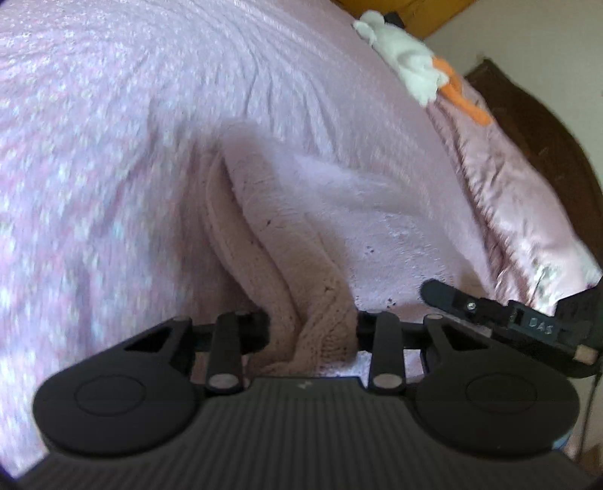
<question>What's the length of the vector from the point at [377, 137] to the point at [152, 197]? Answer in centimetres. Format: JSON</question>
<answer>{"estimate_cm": 42.1}</answer>
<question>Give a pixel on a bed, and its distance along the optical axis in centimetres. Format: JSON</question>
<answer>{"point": [113, 113], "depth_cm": 17.1}</answer>
